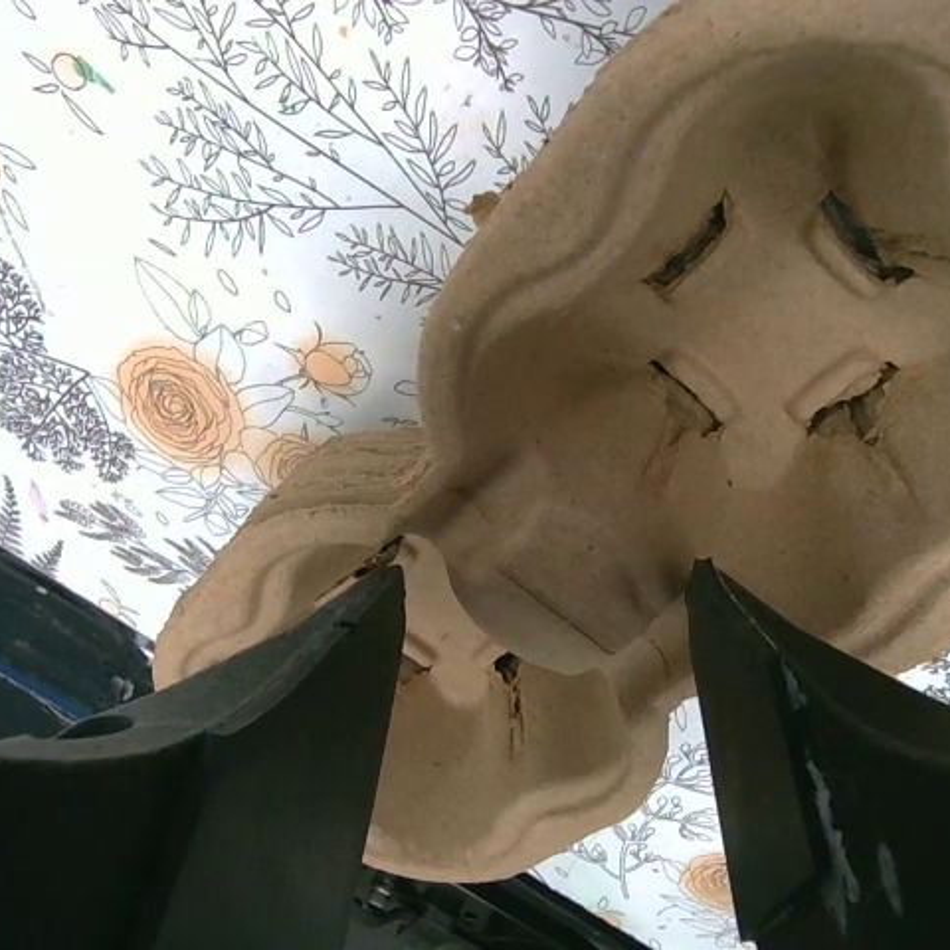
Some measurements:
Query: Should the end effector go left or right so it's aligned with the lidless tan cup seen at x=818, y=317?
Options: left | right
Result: right
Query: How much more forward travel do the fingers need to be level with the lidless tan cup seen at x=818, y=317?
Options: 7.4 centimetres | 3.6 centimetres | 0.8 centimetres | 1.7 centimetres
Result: 3.6 centimetres
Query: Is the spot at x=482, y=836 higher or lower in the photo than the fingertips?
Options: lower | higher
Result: lower
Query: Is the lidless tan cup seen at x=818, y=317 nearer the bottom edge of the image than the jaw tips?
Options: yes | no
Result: no
